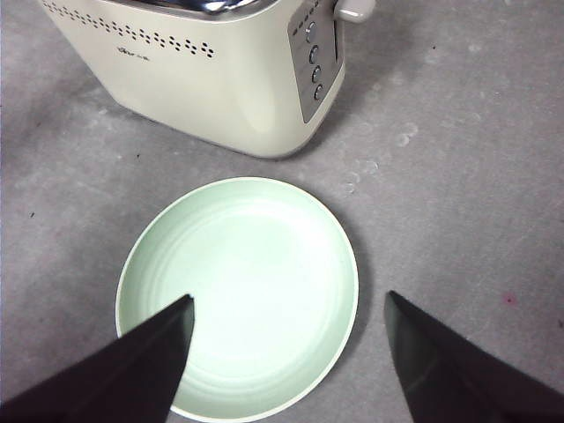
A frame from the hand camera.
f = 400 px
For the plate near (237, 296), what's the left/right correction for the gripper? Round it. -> Left: 0.04 m
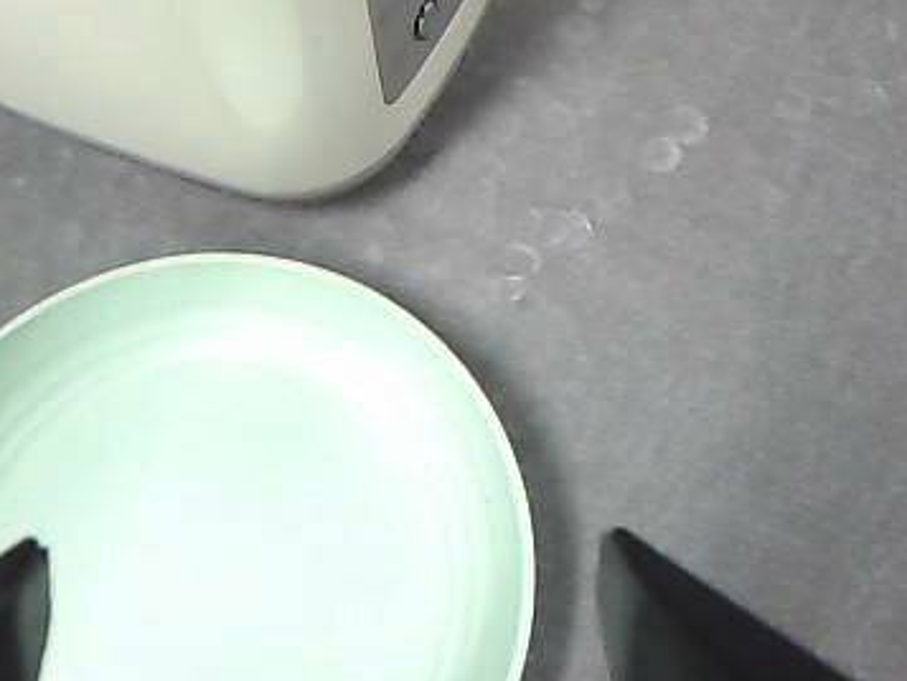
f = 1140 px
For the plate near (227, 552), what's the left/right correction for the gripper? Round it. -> Left: 0.03 m
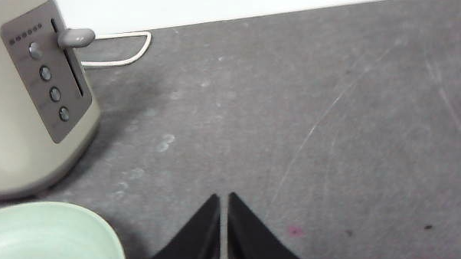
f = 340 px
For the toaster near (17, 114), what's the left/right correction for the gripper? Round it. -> Left: 0.17 m
